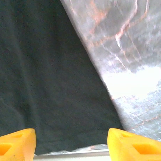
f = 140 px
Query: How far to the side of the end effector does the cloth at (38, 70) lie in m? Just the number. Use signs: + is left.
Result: 0.042
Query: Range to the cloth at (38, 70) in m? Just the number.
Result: 0.174
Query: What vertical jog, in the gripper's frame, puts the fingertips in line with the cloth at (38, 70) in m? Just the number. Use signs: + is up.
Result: 0.011
